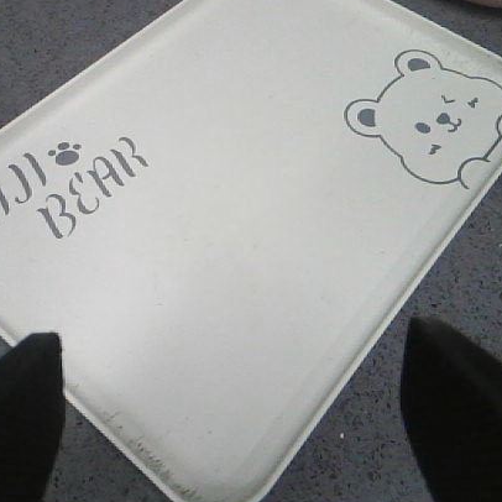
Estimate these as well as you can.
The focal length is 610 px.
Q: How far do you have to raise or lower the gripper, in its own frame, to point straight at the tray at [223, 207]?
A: down 6.7 centimeters
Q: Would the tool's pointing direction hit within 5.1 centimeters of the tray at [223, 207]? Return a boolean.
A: false
